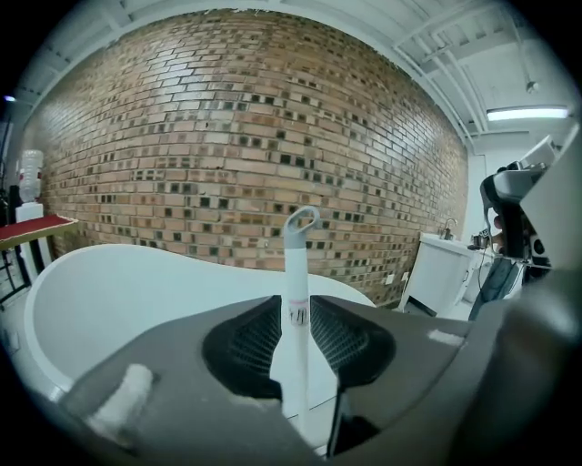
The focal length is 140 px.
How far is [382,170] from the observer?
74.0cm

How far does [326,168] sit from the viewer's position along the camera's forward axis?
650mm

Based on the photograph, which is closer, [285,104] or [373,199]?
[285,104]

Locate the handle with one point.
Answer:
(297, 273)

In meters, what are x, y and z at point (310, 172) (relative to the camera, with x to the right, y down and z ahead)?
(0.082, -0.272, 0.635)

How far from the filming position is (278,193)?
619mm

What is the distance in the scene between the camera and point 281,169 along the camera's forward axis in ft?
1.966

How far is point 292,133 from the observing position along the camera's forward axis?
572mm

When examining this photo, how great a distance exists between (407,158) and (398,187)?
26.0 cm

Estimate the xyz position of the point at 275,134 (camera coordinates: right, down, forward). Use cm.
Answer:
(-8.1, -43.4, 55.6)

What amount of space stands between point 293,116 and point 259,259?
726 millimetres

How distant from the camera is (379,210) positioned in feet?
2.601

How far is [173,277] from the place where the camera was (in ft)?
1.534

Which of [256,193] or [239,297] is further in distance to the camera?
[256,193]

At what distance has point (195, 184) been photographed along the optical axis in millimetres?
517

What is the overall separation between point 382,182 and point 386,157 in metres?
0.176

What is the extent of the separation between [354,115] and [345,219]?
0.624 m

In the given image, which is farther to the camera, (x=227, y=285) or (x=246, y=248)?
(x=246, y=248)
